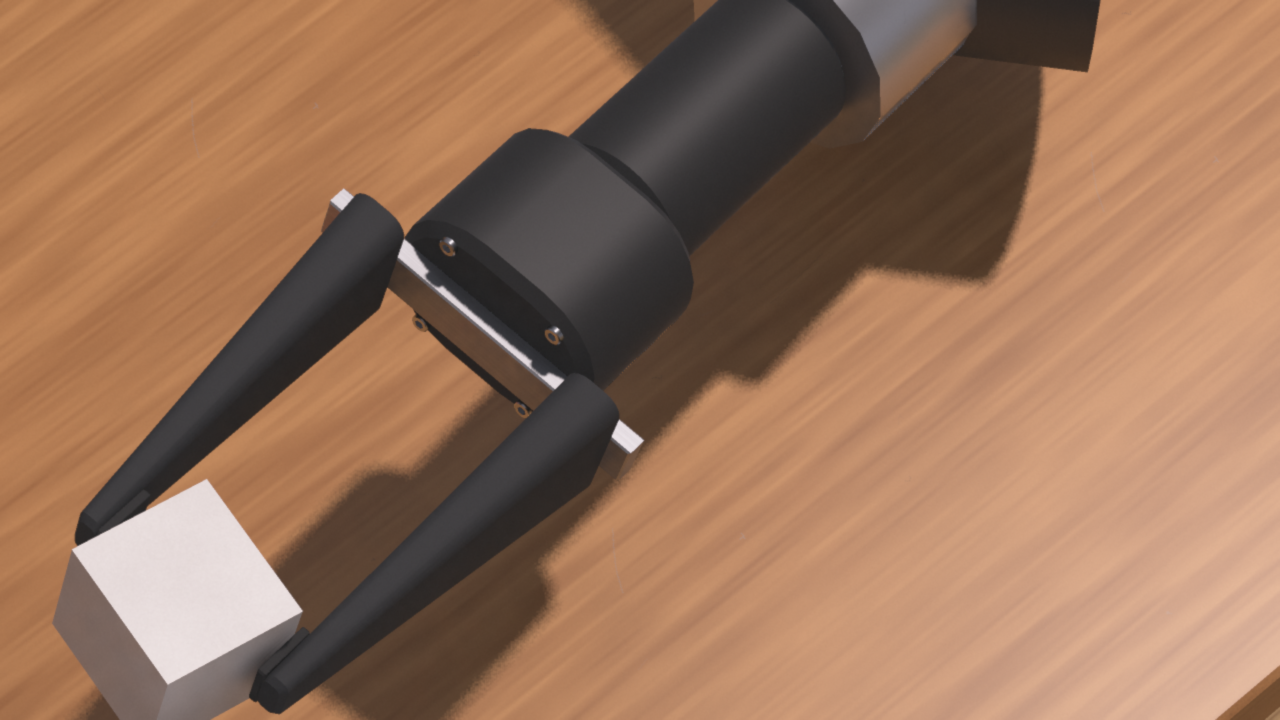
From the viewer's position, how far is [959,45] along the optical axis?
1313mm

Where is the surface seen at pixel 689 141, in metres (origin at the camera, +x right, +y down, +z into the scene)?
(0.012, -0.054, 1.248)

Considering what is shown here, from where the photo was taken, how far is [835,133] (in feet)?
4.276

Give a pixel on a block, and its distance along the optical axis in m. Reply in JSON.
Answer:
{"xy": [174, 610], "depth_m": 1.152}

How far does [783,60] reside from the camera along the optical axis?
1268 millimetres

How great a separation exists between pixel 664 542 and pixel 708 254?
0.291ft

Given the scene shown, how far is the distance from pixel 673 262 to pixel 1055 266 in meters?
0.178

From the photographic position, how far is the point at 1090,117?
139.9cm

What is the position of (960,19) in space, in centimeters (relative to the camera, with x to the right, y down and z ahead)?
(8.3, -8.8, 129.9)

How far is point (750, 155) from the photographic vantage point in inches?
49.58

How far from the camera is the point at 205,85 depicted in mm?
1400

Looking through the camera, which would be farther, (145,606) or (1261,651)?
(1261,651)

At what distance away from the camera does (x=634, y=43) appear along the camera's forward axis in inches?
55.44

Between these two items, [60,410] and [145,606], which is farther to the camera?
[60,410]

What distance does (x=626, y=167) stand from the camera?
4.067 ft

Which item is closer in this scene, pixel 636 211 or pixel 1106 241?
pixel 636 211

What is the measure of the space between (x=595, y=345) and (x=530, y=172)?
0.047 meters

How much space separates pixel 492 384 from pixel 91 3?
0.749 ft
